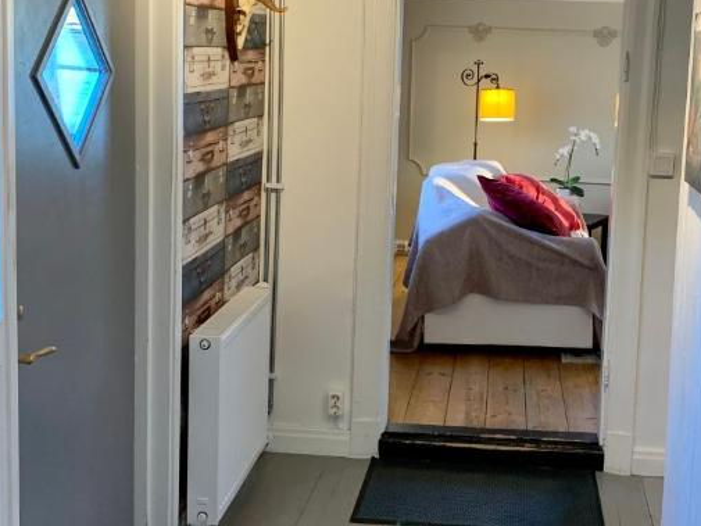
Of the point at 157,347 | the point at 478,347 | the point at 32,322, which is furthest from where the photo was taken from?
the point at 478,347

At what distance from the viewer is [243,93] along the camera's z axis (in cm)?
364

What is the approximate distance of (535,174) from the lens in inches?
327

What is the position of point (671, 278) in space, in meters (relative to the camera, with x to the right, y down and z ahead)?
(1.25, 0.06, 3.79)

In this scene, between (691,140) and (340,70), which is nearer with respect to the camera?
(691,140)

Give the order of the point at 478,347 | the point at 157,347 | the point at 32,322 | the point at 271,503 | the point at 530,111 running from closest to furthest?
1. the point at 32,322
2. the point at 157,347
3. the point at 271,503
4. the point at 478,347
5. the point at 530,111

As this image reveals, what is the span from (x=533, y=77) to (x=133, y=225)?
19.2ft

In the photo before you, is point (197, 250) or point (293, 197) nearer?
point (197, 250)

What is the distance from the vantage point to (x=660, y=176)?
147 inches

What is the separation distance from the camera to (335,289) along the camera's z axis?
13.3 feet

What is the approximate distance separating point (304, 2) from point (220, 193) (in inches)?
36.9

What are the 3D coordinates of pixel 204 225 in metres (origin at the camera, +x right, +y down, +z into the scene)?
(-0.47, -0.13, 3.30)

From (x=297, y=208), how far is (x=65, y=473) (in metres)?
1.68

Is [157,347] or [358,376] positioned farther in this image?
[358,376]

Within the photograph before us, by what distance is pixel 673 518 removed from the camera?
2.81 metres

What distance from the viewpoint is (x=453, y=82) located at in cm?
819

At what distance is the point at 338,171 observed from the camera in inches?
157

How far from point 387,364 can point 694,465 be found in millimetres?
1753

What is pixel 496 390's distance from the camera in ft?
15.5

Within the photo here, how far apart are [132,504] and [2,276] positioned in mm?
1182

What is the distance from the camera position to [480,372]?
4.98 metres

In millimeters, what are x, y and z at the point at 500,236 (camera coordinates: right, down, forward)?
(761, -134, 4974)

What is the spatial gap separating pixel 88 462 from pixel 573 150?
622cm
